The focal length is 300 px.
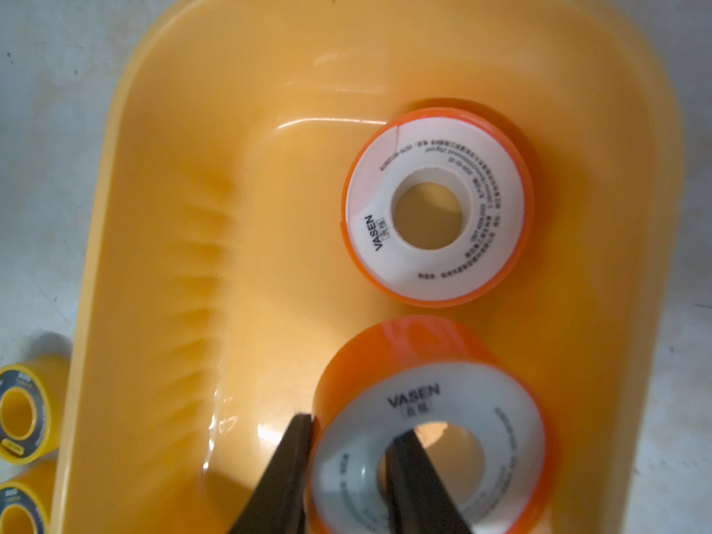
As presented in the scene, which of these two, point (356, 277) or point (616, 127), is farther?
point (356, 277)

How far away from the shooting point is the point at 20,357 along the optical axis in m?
0.185

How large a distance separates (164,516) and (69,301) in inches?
5.31

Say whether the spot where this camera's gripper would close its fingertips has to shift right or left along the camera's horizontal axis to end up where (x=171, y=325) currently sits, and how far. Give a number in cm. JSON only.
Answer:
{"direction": "left", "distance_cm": 7.9}

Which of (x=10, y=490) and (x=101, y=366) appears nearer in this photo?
(x=101, y=366)

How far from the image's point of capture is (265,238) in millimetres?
152

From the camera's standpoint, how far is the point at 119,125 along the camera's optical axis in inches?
3.75

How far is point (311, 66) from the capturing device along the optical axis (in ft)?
0.372

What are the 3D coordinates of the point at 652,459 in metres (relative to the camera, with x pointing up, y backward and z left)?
(-0.074, -0.132, -0.121)

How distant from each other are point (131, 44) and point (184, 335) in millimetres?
168

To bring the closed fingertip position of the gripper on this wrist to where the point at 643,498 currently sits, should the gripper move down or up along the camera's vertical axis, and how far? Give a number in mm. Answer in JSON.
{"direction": "down", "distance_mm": 40}

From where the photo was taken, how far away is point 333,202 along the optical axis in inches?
5.75

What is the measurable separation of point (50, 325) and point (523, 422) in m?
0.261

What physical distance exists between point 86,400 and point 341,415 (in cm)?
9.7

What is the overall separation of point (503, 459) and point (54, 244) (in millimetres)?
260

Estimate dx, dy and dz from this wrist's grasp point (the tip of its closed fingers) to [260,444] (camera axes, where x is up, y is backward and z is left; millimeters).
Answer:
(-37, -59, 44)

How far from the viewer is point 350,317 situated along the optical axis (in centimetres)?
14.7

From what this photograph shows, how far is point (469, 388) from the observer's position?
0.074 m

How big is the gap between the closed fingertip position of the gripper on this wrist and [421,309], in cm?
6.5

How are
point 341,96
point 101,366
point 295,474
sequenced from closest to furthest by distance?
point 295,474, point 101,366, point 341,96

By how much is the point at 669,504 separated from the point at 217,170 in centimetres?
23.6

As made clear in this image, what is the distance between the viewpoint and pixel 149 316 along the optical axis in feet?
0.392

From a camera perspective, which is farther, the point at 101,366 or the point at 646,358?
the point at 101,366

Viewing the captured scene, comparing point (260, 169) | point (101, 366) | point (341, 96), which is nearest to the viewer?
point (101, 366)

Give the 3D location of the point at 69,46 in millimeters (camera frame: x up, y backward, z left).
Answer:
(131, -177, 184)

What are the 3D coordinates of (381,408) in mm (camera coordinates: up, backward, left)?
(-32, -73, -6)

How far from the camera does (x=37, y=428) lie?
154mm
